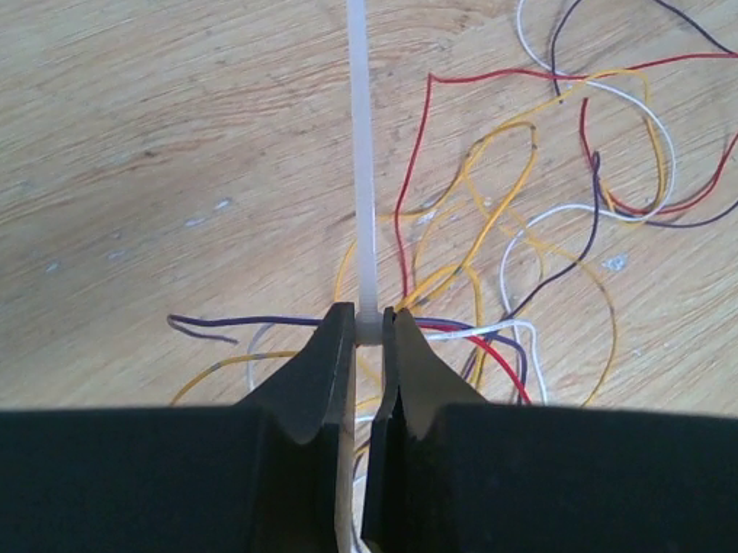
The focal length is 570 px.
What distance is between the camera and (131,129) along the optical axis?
267 millimetres

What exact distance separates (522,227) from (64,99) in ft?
0.78

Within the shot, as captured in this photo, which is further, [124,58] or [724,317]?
[724,317]

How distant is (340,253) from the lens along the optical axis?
11.23 inches

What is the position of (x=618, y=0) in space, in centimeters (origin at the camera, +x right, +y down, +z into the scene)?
(15.6, -17.3, 34.8)

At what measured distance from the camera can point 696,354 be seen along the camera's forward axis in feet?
1.09

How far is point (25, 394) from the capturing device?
0.24 metres

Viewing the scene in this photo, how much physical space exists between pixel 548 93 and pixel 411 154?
95mm

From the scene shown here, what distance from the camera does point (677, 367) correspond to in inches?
12.89

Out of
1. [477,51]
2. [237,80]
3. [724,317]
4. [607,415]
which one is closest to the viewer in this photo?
[607,415]

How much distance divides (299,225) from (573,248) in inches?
6.06

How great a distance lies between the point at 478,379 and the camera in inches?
11.66

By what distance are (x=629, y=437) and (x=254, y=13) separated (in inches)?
11.94

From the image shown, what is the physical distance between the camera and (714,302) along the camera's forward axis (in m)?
0.34

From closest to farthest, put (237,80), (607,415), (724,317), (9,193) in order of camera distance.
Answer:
(607,415)
(9,193)
(237,80)
(724,317)

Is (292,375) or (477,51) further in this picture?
(477,51)

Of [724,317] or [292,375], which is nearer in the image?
[292,375]

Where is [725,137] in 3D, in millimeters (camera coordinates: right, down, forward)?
(227, -89, 356)

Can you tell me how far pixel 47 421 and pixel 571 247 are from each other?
31.5 cm

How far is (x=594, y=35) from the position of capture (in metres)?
0.34

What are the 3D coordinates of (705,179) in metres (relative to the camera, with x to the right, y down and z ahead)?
(0.209, -0.060, 0.348)

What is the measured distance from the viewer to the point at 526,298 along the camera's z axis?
1.009ft

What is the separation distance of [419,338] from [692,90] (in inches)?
13.18
